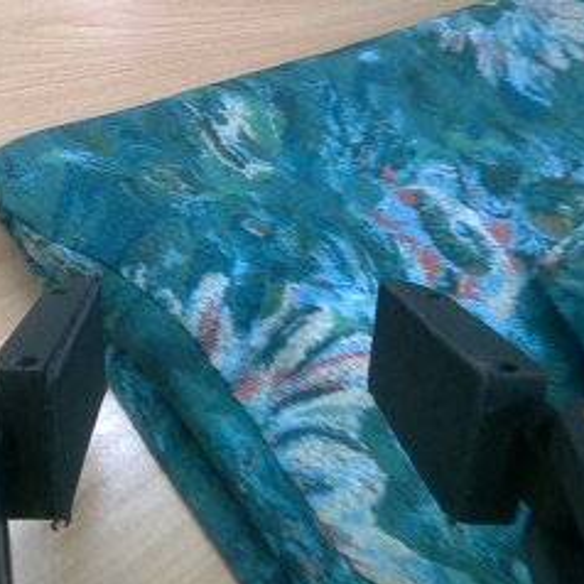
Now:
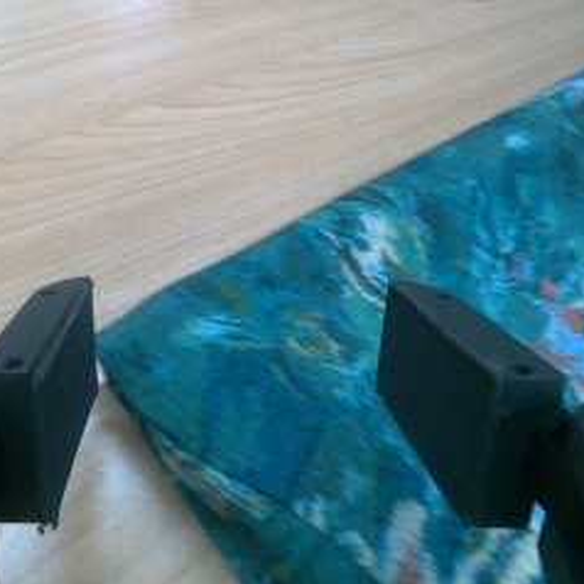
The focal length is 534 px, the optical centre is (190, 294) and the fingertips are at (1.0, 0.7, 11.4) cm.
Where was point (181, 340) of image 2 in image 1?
[45, 159]
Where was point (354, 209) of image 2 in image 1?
[216, 91]
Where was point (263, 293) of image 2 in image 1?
[127, 143]
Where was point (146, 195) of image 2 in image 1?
[48, 87]
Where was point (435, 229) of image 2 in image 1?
[289, 116]
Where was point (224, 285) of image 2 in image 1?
[92, 132]
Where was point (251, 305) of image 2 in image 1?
[115, 150]
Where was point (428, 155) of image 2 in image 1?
[292, 63]
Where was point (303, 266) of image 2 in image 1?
[164, 127]
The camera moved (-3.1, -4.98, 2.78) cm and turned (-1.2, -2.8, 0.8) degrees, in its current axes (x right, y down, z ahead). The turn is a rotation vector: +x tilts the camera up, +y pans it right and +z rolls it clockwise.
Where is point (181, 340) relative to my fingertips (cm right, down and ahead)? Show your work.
Match in image 1: (45, 159)
Lens distortion: small
With the camera's turn undone = (45, 159) rotated by (1.2, 2.8, -0.8) degrees = (70, 151)
Parallax in y = 151 − 340 = -189 px
Pixels from centre = 151 − 294 = -143 px
Depth = (focal length × move down − pixels from centre × move ahead) / parallax = (534 × (-4.98) − (-143) × 2.78) / (-189) = (-2659.32 − (-397.54)) / (-189) = -2261.78 / (-189) = 12.0 cm
Right of the camera = (x − centre x) × depth / focal length = (181 − 190) × 12.0 / 534 = -0.2 cm
Down from the camera = (y − centre y) × depth / focal length = (340 − 294) × 12.0 / 534 = 1.0 cm
From the fingertips = (right, down, depth) − fingertips = (-0.2, 1.0, 12.0) − (1.0, 0.7, 11.4) = (-1.2, 0.3, 0.6) cm
Between the fingers? maybe
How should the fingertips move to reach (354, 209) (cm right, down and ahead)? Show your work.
Match in image 1: (216, 91)
Lens distortion: small
With the camera's turn undone = (216, 91) rotated by (1.2, 2.8, -0.8) degrees = (240, 77)
Parallax in y = 77 − 209 = -132 px
Pixels from centre = 77 − 294 = -217 px
Depth = (focal length × move down − pixels from centre × move ahead) / parallax = (534 × (-4.98) − (-217) × 2.78) / (-132) = (-2659.32 − (-603.26)) / (-132) = -2056.06 / (-132) = 15.6 cm
Right of the camera = (x − centre x) × depth / focal length = (354 − 190) × 15.6 / 534 = 4.8 cm
Down from the camera = (y − centre y) × depth / focal length = (209 − 294) × 15.6 / 534 = -2.5 cm
From the fingertips = (right, down, depth) − fingertips = (4.8, -2.5, 15.6) − (1.0, 0.7, 11.4) = (3.8, -3.2, 4.2) cm
Between the fingers? no
